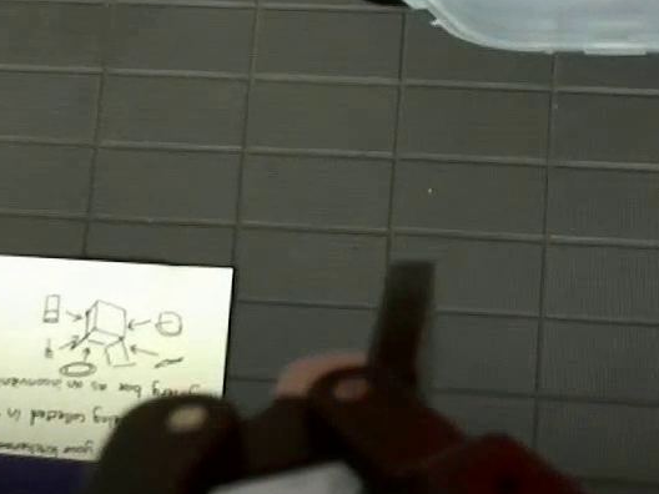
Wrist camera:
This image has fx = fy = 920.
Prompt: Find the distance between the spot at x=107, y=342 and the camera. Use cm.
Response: 61.3 centimeters

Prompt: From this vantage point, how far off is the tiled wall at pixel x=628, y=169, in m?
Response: 0.541 meters

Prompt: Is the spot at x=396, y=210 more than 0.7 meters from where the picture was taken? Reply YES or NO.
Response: NO

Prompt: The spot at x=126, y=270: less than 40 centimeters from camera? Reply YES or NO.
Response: NO

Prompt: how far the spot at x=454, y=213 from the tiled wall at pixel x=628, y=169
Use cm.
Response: 11.1 centimeters

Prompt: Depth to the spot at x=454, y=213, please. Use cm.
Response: 56.5 centimeters

